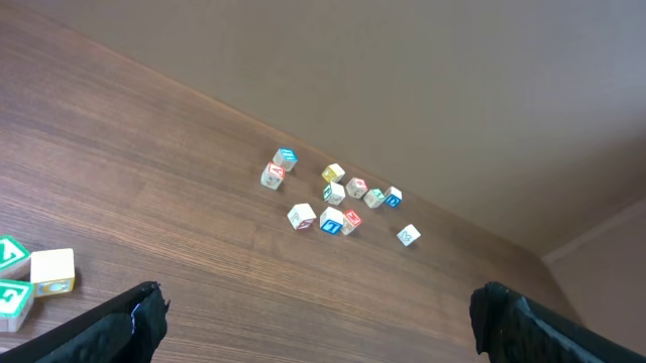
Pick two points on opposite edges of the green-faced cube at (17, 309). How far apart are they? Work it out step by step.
True size: about 4.0 cm
Endpoints: (17, 281), (17, 330)
Size in the image = 330 - 281 = 49 px
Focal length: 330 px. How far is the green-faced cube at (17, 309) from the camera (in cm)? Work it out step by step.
Depth = focal length * true size / size in the image = 330 * 4.0 / 49 = 26.9 cm
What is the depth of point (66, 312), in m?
0.297
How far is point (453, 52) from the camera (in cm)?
61.2
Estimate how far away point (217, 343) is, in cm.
35.0
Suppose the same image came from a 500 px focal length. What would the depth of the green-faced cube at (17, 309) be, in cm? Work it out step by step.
Depth = focal length * true size / size in the image = 500 * 4.0 / 49 = 40.8 cm
